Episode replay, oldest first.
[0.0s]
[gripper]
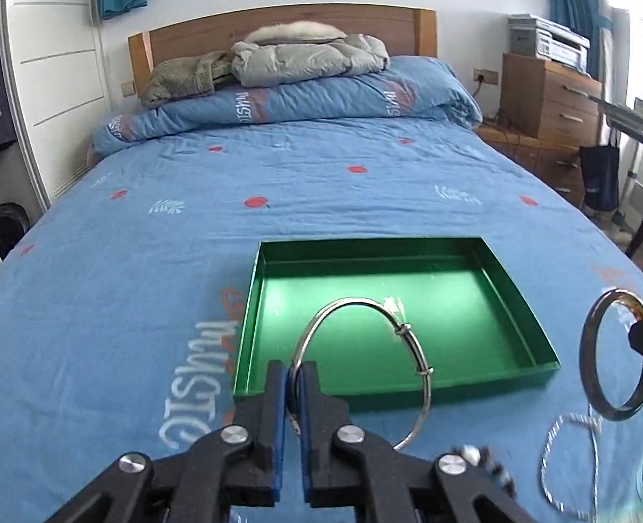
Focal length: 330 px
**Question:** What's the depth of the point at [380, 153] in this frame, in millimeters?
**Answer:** Depth: 801 mm.

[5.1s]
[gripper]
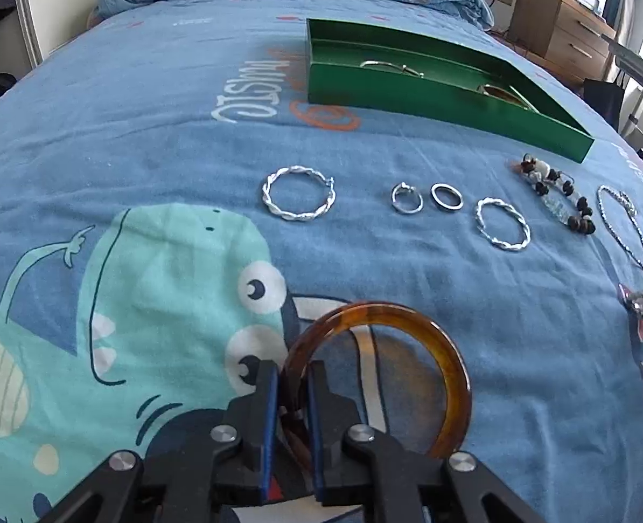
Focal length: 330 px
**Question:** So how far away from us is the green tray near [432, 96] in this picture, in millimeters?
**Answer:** I'd say 231 mm.

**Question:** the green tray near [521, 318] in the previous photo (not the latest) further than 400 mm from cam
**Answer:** No

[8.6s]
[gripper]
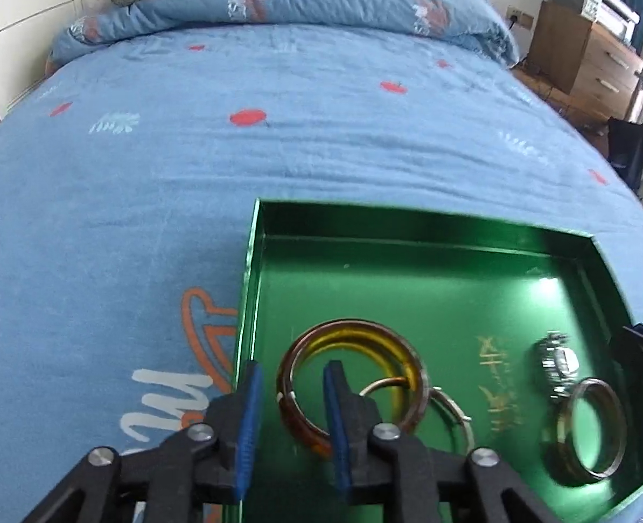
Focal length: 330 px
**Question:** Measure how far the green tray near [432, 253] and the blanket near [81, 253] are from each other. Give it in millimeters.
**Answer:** approx 266 mm

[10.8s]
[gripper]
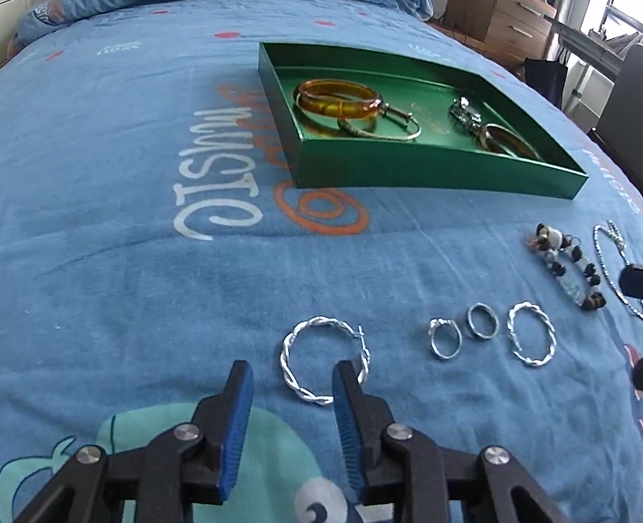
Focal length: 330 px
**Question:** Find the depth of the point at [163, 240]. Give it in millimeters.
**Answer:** 159 mm from the camera.

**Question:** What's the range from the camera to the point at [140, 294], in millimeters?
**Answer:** It's 139 mm away.

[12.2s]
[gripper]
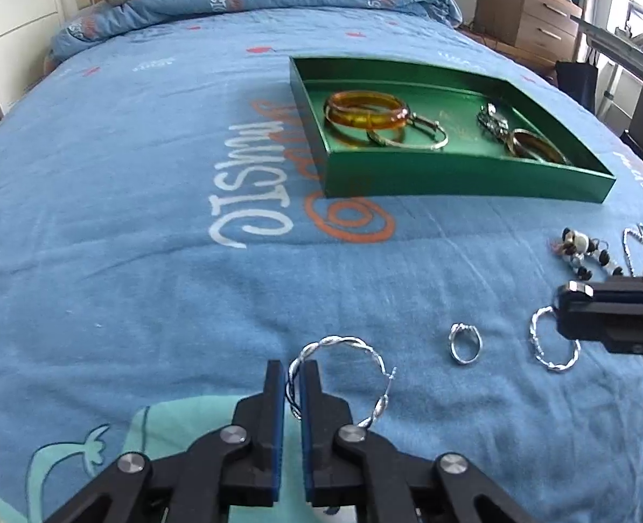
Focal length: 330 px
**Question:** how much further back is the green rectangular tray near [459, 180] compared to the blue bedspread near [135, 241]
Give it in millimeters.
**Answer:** Looks like 30 mm.

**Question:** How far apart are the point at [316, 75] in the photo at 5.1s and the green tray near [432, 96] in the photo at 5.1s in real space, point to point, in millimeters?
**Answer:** Roughly 93 mm in a straight line.

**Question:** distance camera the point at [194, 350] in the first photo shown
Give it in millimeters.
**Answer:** 310 mm from the camera.

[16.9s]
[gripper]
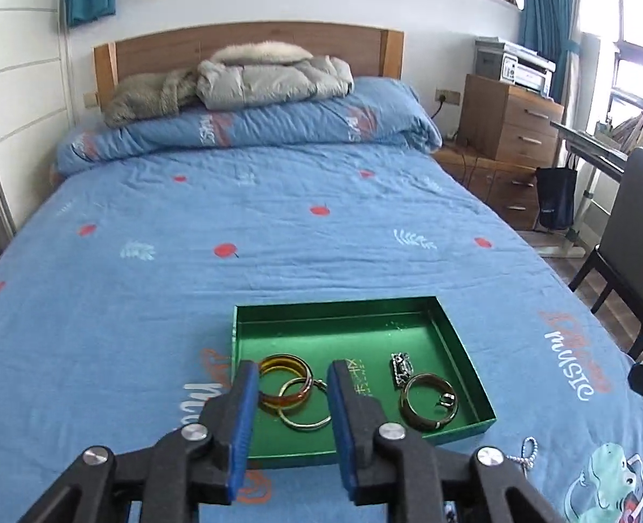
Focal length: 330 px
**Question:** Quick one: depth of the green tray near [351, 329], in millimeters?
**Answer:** It's roughly 462 mm from the lens.

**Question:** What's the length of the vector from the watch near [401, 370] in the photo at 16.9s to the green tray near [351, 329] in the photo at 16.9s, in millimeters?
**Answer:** 98 mm or so.

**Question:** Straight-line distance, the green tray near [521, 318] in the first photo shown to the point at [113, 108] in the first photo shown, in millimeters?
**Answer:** Around 2055 mm, point to point.

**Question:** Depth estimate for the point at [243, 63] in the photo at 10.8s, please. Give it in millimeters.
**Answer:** Estimated at 328 mm.

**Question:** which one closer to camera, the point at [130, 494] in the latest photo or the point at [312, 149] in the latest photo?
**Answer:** Should be the point at [130, 494] in the latest photo.

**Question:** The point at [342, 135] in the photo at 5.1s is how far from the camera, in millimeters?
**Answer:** About 214 mm from the camera.

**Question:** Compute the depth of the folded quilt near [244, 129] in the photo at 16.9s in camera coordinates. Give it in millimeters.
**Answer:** I'd say 1103 mm.

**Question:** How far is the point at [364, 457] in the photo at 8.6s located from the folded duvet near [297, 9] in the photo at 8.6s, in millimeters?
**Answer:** Straight line: 1016 mm.

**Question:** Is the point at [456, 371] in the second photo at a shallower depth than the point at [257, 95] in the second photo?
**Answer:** Yes

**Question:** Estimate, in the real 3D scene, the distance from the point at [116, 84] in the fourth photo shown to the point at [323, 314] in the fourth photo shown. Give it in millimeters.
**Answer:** I get 347 mm.

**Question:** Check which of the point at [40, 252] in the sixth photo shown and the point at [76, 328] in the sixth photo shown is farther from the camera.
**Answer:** The point at [40, 252] in the sixth photo shown is further.

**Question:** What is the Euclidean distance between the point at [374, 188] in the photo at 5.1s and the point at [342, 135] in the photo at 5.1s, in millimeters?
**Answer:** I get 55 mm.

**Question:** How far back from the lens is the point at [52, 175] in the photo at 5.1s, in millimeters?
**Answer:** It's roughly 178 mm from the lens.

